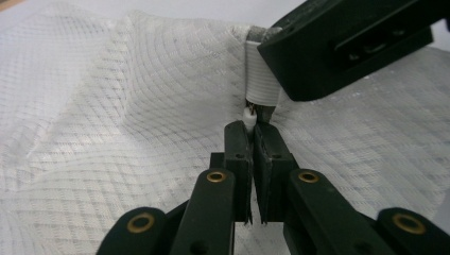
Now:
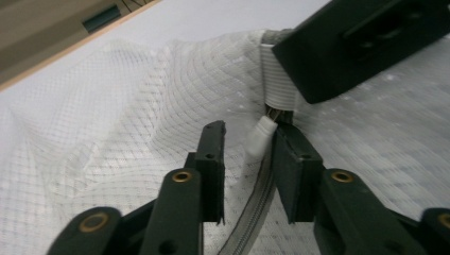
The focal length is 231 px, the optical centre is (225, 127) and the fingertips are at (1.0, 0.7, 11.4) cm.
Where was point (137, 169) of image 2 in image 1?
[97, 155]
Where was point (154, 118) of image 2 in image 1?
[116, 99]
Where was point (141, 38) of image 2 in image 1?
[93, 4]
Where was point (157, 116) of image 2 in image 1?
[120, 97]
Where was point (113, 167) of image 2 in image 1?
[66, 153]
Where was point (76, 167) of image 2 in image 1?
[18, 154]
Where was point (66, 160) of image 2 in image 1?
[3, 147]
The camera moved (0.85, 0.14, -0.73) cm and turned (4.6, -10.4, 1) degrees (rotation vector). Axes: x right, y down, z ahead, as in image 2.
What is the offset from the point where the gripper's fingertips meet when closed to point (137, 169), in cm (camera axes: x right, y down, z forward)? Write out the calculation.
In image 1: (97, 155)
Lens distortion: small, but the point shifts too little to triangulate reliably
Depth by eye ≈ 15.6 cm
Right of the camera = (x − centre x) × depth / focal length = (137 − 225) × 15.6 / 231 = -5.9 cm
Down from the camera = (y − centre y) × depth / focal length = (169 − 127) × 15.6 / 231 = 2.8 cm
From the fingertips = (right, down, depth) − fingertips = (-5.9, 2.8, 15.6) − (1.0, 0.7, 11.4) = (-6.9, 2.1, 4.2) cm
Between the fingers? no
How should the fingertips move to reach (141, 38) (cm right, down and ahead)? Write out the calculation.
In image 1: (93, 4)
Lens distortion: small
Corrected for the turn = (93, 4) rotated by (-4.6, 10.4, -1) degrees = (146, 37)
Shift in x = 146 − 141 = 5 px, too small to triangulate
Depth by eye ≈ 30.4 cm
Right of the camera = (x − centre x) × depth / focal length = (141 − 225) × 30.4 / 231 = -11.1 cm
Down from the camera = (y − centre y) × depth / focal length = (38 − 127) × 30.4 / 231 = -11.7 cm
From the fingertips = (right, down, depth) − fingertips = (-11.1, -11.7, 30.4) − (1.0, 0.7, 11.4) = (-12.1, -12.4, 19.0) cm
Between the fingers? no
